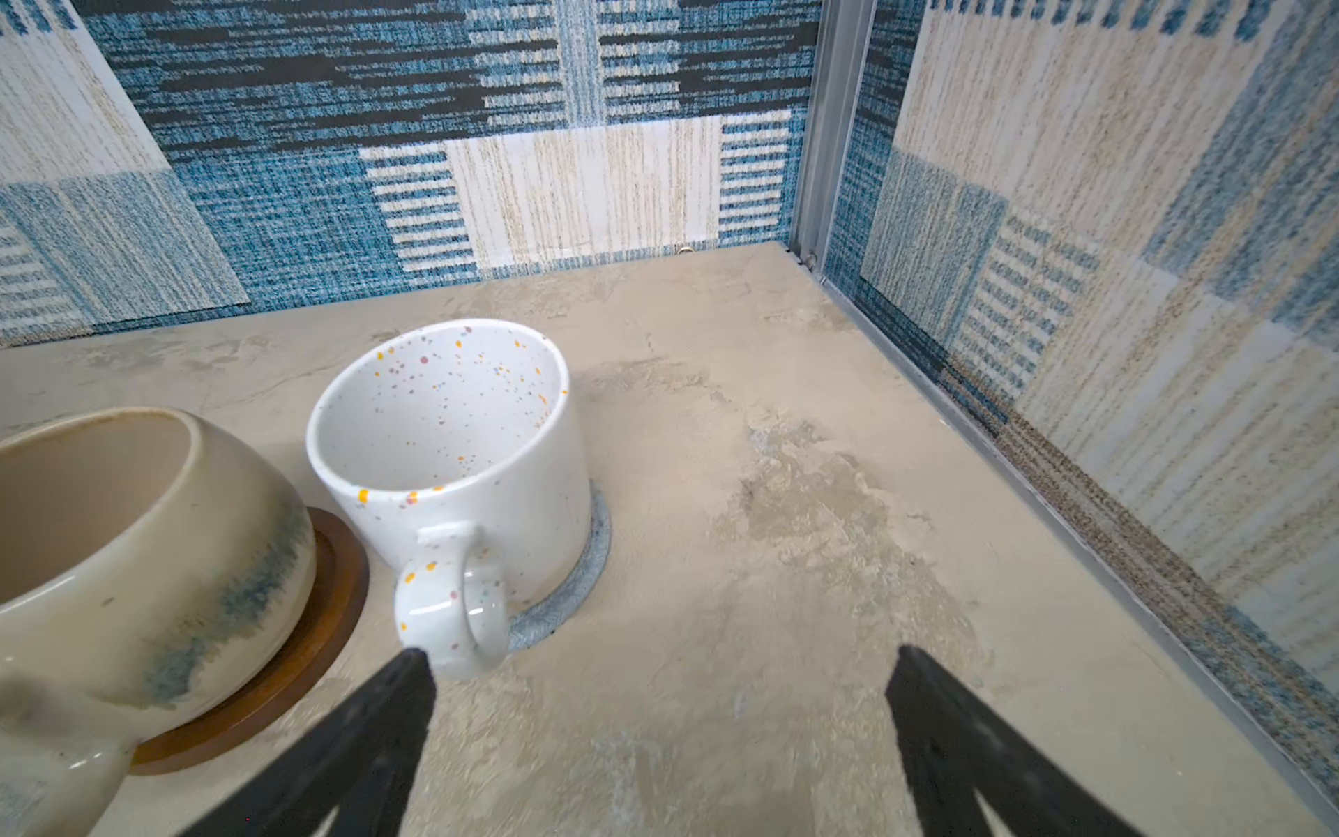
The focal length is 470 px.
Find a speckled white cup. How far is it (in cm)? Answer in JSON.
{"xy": [448, 448], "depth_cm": 23.2}
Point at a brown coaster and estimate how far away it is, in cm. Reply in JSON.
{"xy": [319, 630], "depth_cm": 20.4}
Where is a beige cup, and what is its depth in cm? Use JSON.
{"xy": [131, 536], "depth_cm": 13.7}
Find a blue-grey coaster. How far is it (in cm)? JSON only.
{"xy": [572, 586], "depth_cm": 21.9}
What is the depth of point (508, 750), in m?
0.180
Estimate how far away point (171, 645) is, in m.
0.145
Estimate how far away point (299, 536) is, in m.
0.186
